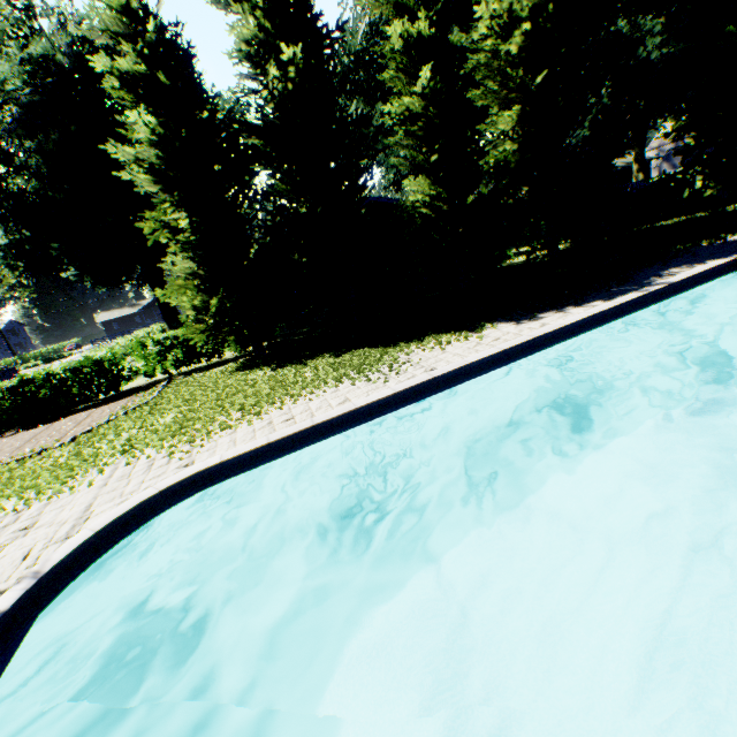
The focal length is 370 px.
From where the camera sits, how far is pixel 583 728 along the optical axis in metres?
3.99

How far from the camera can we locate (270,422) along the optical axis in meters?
7.46

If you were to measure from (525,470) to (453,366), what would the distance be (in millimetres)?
2831

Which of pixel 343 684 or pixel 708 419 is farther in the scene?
pixel 708 419

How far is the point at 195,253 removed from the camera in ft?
40.7

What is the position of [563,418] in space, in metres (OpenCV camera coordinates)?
(4.61, 1.18, 8.71)

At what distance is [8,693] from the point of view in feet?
12.8

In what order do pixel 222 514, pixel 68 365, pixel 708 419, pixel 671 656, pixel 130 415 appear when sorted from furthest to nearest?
1. pixel 68 365
2. pixel 130 415
3. pixel 708 419
4. pixel 222 514
5. pixel 671 656

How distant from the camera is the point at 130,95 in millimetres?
11570

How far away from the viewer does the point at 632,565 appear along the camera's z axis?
5.39 metres

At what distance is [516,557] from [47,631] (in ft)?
21.5

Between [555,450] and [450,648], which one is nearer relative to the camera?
[450,648]

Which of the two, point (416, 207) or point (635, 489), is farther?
point (416, 207)

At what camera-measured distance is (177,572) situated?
610 centimetres

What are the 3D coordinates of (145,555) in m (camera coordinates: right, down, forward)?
(-3.46, 2.91, 5.73)

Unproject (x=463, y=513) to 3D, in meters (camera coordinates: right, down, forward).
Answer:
(1.91, 2.90, 7.41)

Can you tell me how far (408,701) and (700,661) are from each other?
3.44 metres

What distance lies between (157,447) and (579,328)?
31.2ft

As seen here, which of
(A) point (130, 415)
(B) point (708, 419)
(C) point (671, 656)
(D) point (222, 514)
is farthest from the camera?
(A) point (130, 415)

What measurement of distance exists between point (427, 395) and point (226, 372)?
8285 millimetres

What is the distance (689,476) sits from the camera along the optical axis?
6.50m

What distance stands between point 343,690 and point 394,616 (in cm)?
118

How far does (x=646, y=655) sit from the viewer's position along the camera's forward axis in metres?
4.39
